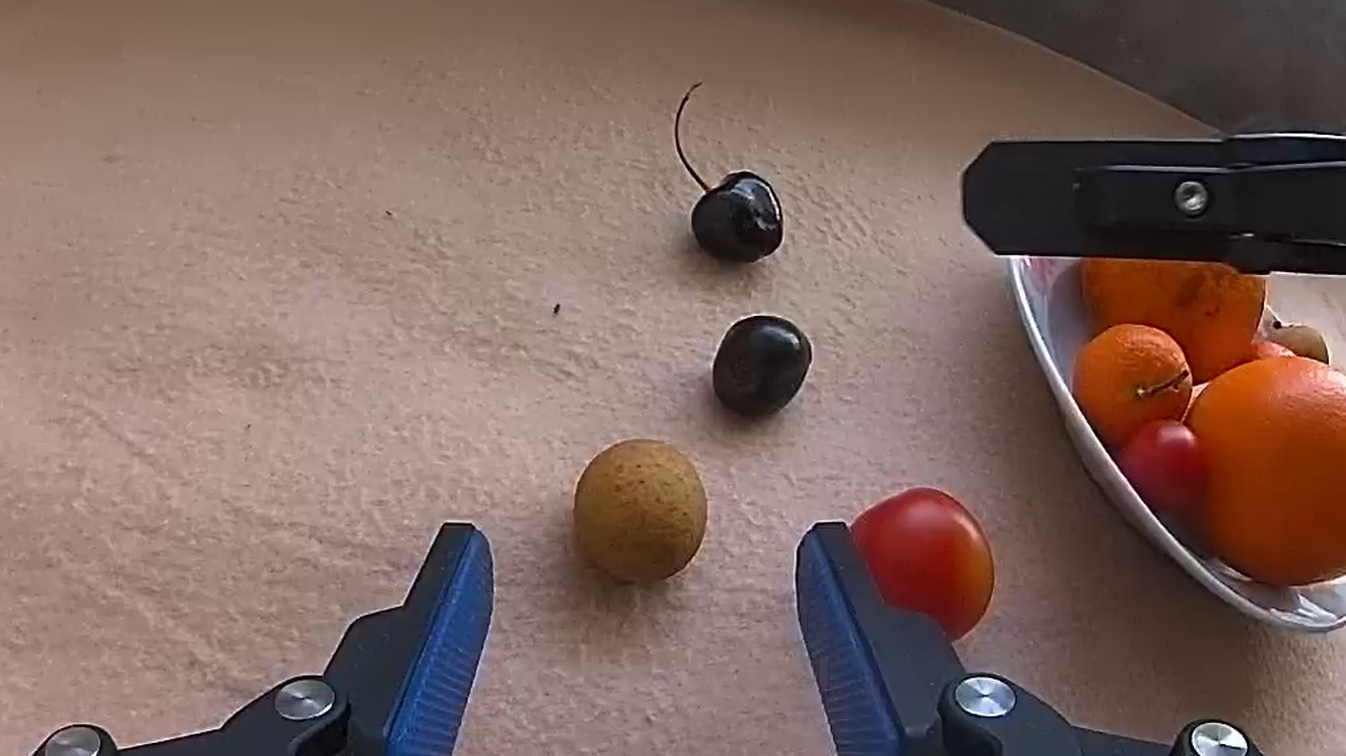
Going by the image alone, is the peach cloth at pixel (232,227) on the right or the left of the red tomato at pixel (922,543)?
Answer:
left
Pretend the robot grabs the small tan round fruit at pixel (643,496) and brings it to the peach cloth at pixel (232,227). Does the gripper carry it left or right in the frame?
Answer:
left
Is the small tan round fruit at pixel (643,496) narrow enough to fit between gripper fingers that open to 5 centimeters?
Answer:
yes
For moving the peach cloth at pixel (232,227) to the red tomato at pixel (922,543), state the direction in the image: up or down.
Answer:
down
